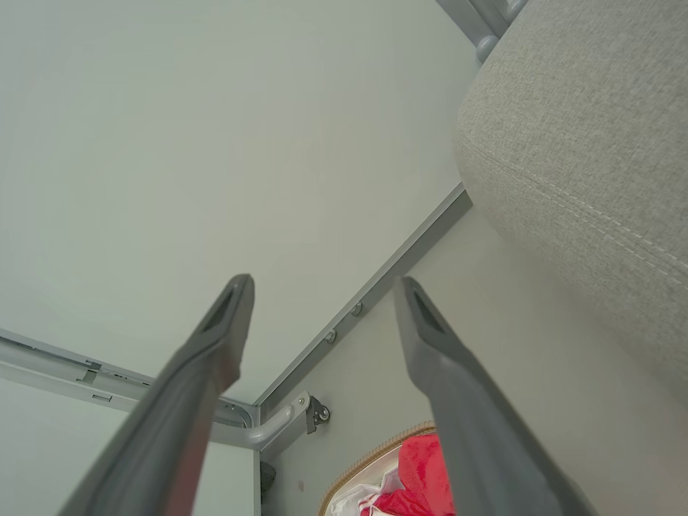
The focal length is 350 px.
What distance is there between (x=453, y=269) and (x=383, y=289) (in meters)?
0.190

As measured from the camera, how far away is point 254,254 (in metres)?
0.688

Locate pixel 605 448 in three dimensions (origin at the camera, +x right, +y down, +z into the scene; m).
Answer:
(0.300, 0.219, 0.418)

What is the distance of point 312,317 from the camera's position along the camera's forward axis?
2.653ft

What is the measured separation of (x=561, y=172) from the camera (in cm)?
23.3

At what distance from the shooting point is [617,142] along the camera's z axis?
0.659 ft

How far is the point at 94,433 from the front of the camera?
60.9 centimetres

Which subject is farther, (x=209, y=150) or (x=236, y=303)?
(x=209, y=150)

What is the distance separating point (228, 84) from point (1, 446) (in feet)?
2.261

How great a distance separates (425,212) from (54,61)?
2.161ft

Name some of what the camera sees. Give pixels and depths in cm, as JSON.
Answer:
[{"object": "clothing", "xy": [422, 465], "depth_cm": 40.7}, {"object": "seat", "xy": [627, 142], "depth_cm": 19.5}]

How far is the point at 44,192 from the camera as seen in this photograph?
0.530m

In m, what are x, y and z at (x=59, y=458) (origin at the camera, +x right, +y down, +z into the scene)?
(-0.488, 0.347, 0.546)

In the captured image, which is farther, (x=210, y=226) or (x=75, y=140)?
(x=210, y=226)

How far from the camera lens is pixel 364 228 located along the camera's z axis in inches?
27.93

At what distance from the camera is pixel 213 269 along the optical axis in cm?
68.5

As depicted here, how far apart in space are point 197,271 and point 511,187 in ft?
1.923

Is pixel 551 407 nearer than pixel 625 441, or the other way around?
pixel 625 441
